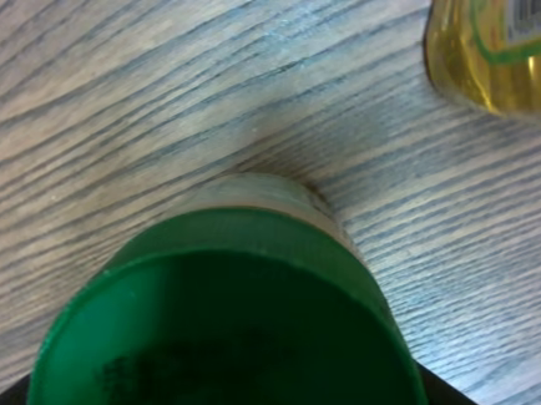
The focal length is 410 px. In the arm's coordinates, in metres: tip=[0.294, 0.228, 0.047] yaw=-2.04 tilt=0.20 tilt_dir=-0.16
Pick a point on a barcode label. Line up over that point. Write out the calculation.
Barcode label: pixel (525, 25)
Where the gripper would land: (255, 281)
Error right in the picture ≈ 0.054 m
Error up in the picture ≈ 0.075 m
Picture right, in the arm's axes = (cos(yaw), sin(yaw)) = (cos(-2.04), sin(-2.04)) = (-0.452, -0.892)
Picture up, in the arm's axes = (-sin(yaw), cos(yaw)) = (0.892, -0.452)
Move = error right · picture right + error up · picture up = 0.054 · (-0.452, -0.892) + 0.075 · (0.892, -0.452) = (0.042, -0.082) m
New position = tip + move = (0.294, 0.228) + (0.042, -0.082) = (0.336, 0.146) m
Distance to move = √(0.042² + (-0.082)²) = 0.092 m
Lined up to begin with (within 0.02 m)? 0.092 ≥ 0.02, so no
